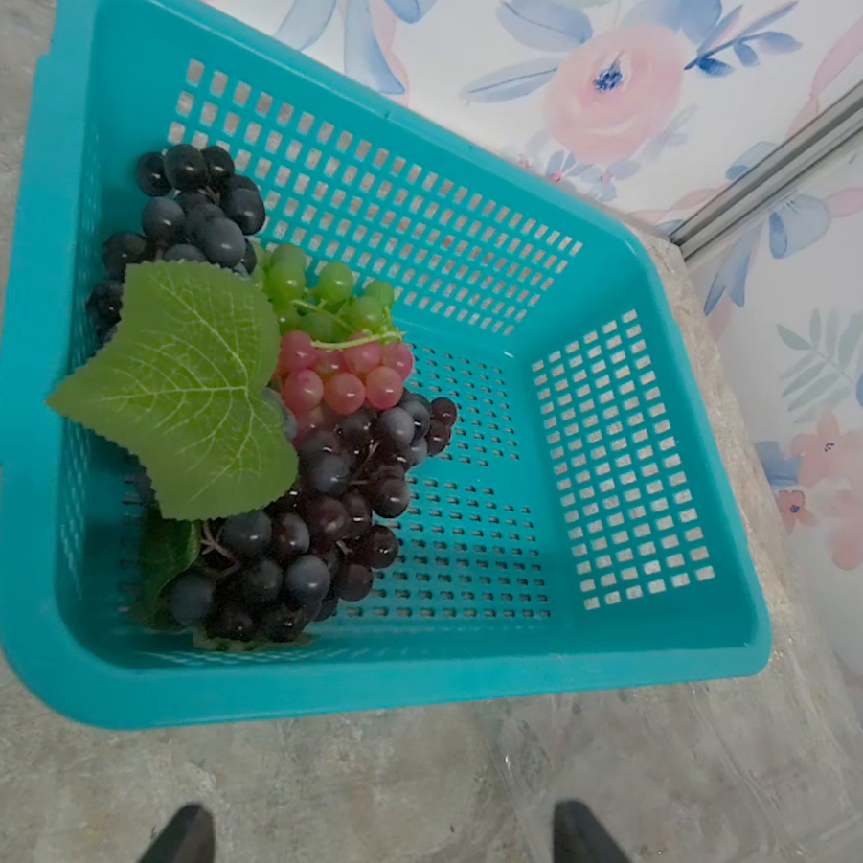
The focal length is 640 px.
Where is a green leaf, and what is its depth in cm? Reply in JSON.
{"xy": [167, 389], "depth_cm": 18.8}
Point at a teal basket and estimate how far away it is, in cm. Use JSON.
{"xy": [569, 577], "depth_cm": 40.4}
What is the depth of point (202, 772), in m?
0.257
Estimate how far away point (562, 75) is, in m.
0.542
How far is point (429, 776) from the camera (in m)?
0.312
